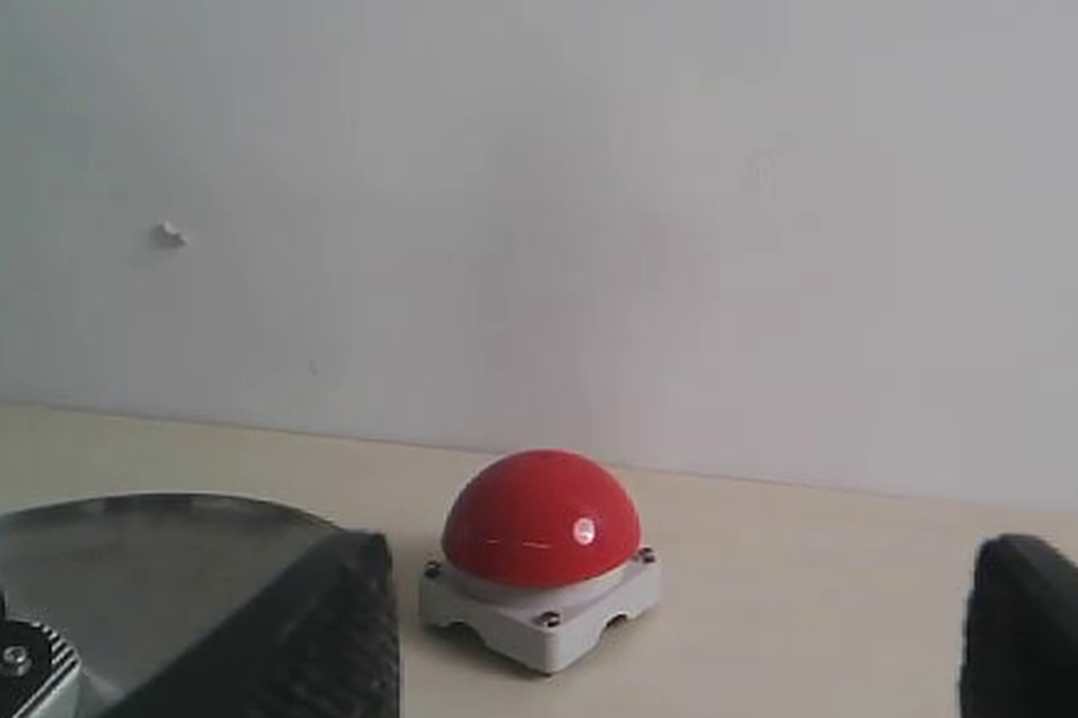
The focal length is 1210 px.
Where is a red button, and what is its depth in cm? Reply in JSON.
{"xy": [541, 521], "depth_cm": 52.6}
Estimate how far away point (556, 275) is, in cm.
70.3
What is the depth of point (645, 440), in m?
0.724
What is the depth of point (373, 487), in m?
0.694
